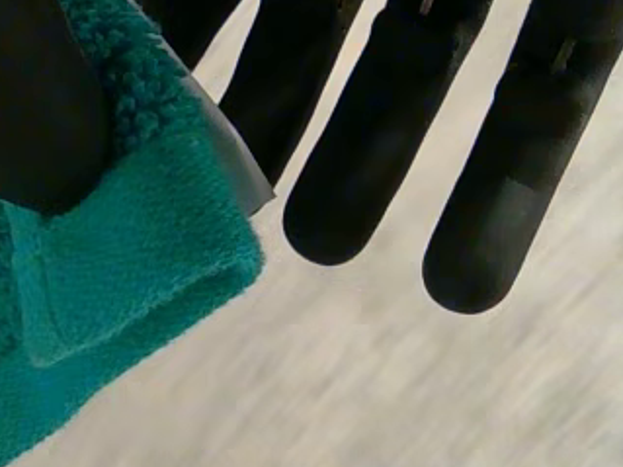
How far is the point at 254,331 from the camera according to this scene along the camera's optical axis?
567 mm

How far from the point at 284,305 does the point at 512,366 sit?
0.617 ft

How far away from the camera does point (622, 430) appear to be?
0.63m

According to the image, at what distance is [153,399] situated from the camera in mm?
543

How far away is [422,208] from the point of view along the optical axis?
0.61 m

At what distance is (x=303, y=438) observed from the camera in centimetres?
56.7

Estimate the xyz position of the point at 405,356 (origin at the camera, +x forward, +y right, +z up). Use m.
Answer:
(0.594, 0.071, -0.094)

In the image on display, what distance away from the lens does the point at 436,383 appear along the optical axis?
598mm

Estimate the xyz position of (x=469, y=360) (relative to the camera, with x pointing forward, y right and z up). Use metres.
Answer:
(0.606, 0.121, -0.099)

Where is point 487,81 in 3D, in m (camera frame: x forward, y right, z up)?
(0.631, 0.136, 0.119)

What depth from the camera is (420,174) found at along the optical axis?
612 millimetres

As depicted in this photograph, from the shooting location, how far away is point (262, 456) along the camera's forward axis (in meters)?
0.56

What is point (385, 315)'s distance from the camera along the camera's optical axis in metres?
0.59
